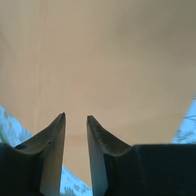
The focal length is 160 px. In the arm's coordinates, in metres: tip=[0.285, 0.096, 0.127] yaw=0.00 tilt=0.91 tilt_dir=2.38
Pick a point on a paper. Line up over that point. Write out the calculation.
Paper: pixel (89, 61)
Where the gripper would land: (130, 94)
Gap right in the image ≈ -0.075 m
Gap up in the image ≈ 0.041 m
Image right, in the arm's axes = (cos(yaw), sin(yaw)) = (cos(0.00), sin(0.00)) = (1.000, 0.000)
Image up, in the arm's axes = (-sin(yaw), cos(yaw)) = (0.000, 1.000)
Move = gap right × image right + gap up × image up = -0.075 × (1.000, 0.000) + 0.041 × (0.000, 1.000) = (-0.075, 0.041) m
Goal = tip + move = (0.285, 0.096) + (-0.075, 0.041) = (0.210, 0.137) m
Length of the move = √((-0.075)² + 0.041²) = 0.085 m
Lined up before moving (within 0.02 m)? 0.085 ≥ 0.02, so no
